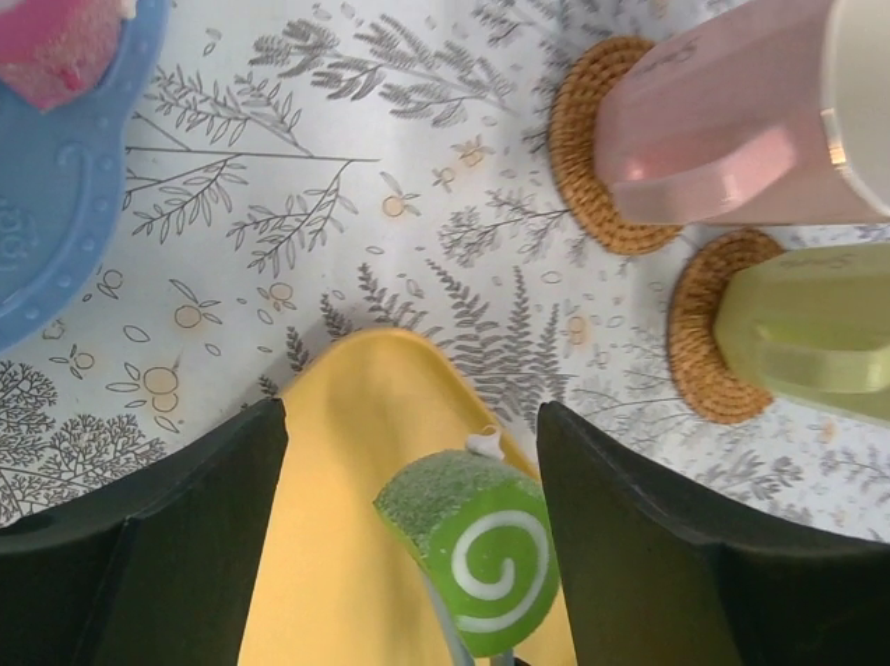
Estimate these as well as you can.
- Toward which side of the frame must the roll be moved to get to the pink mug? Say left or right.
= right
- Direction check: does moving the roll to the pink pastry mean going left or right in the image?
= left
- would the gripper's fingertips end up short of the pink pastry after going 0.09 m forward? (Y/N)
= N
- The roll won't move. To reach it, does the pink pastry go up or down in the image?
= down
- Should the roll go down or up in the frame in order to reach the pink mug?
= up
